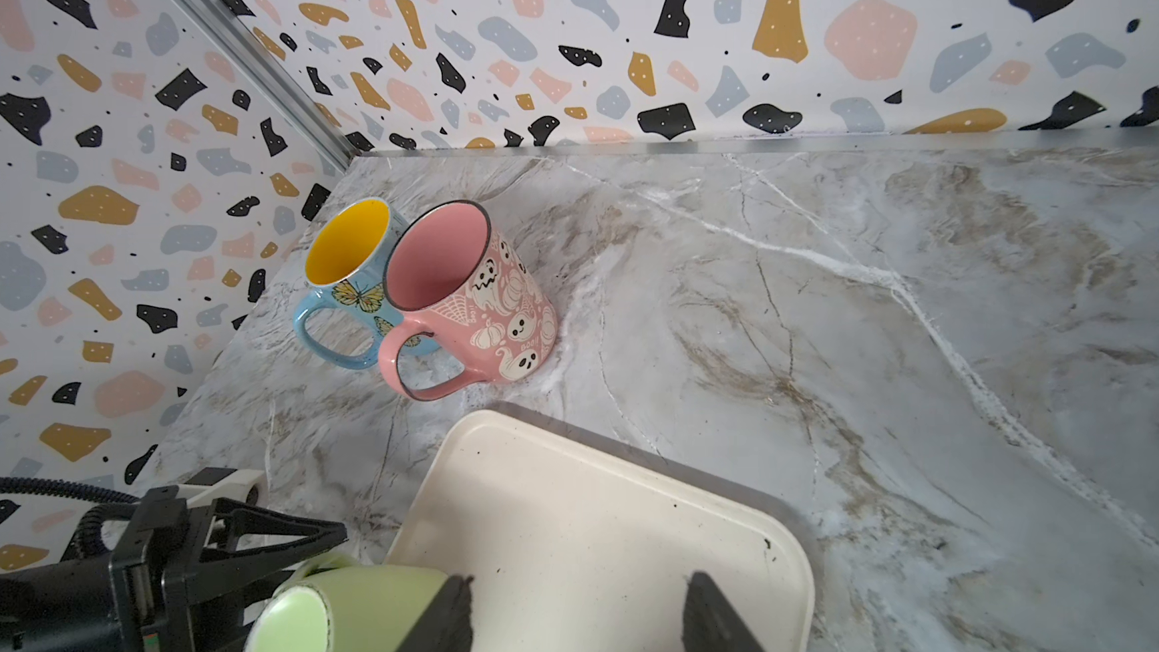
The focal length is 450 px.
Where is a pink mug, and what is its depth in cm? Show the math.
Pixel: (464, 292)
Endpoints: (378, 359), (521, 263)
Size in pixels = √((521 - 378)² + (359 - 263)²) = 172 px
Physical size ≈ 11.3 cm
Distance = focal length · physical size / size in pixels = 450 · 11.3 / 172 = 29.6 cm
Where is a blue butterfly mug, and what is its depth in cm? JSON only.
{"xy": [357, 237], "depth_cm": 39.4}
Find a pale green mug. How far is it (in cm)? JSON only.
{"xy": [335, 621], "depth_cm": 22.3}
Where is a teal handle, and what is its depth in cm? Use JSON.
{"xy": [317, 301], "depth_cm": 36.4}
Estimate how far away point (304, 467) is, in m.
0.427
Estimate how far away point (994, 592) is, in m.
0.217
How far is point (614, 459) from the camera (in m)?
0.304
